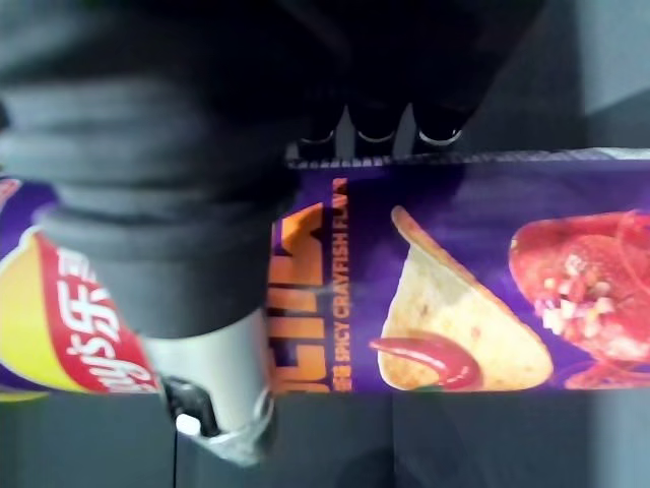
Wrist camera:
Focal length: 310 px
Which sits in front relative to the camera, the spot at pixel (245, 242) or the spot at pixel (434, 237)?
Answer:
spot at pixel (245, 242)
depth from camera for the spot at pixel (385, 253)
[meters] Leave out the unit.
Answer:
0.078
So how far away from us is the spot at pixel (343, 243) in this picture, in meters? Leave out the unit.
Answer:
0.077
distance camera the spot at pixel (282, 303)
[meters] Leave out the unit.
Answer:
0.078
